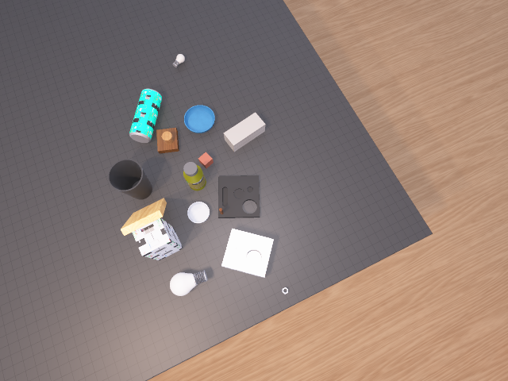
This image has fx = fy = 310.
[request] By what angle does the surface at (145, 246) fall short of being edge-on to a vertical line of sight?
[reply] 90°
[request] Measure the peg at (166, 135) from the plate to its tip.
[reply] 2 centimetres
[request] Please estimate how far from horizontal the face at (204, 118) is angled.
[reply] 0°
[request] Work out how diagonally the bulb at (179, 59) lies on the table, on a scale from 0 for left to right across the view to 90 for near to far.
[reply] 58°
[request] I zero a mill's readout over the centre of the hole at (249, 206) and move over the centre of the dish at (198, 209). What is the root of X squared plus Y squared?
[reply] 12 centimetres
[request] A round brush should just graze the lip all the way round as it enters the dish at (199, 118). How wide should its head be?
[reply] 8 centimetres
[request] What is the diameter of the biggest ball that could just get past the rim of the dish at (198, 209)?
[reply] 5 centimetres
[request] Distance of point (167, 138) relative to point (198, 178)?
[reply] 15 centimetres
